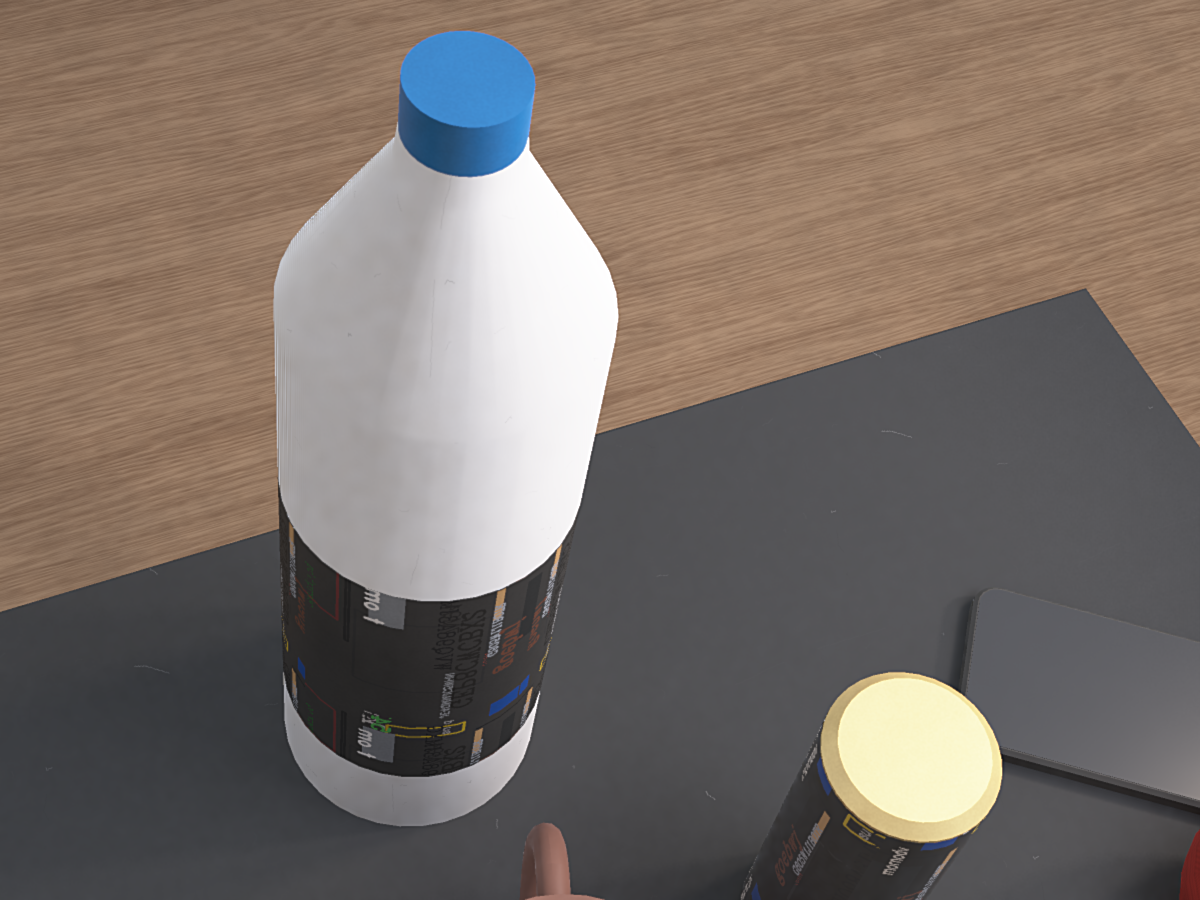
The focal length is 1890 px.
Could you work out the distance between pixel (1107, 662) and the bottle near (433, 443)? [centimeters] -> A straight line from pixel (1107, 662) to the bottle near (433, 443) would be 35.2 cm long.
how far between the can near (881, 796) and pixel (888, 707)
[centimeters] -> Straight-line distance, the can near (881, 796) to pixel (888, 707): 2.8 cm.
How much is the distance from pixel (846, 16) to pixel (621, 398)? [centimeters] -> Going straight from pixel (846, 16) to pixel (621, 398) covers 65.2 cm.
What is the depth value of the bottle near (433, 443)? [centimeters] -> In camera coordinates, the bottle near (433, 443) has a depth of 45.9 cm.
Work out how far the can near (881, 796) is from the camera's viewpoint. [centimeters] -> From where the picture was taken, the can near (881, 796) is about 52.8 cm away.
I'd like to know how much farther pixel (1082, 34) is than pixel (621, 398) from where the camera is. [centimeters] -> Along the viewing axis, pixel (1082, 34) lies beyond pixel (621, 398) by 39.9 cm.
How far back from the lens is pixel (1107, 662)? [centimeters] -> In camera coordinates, pixel (1107, 662) has a depth of 71.1 cm.
Estimate the distance that separates pixel (582, 880) and pixel (1082, 34). [centimeters] -> Straight-line distance, pixel (582, 880) to pixel (1082, 34): 186.7 cm.
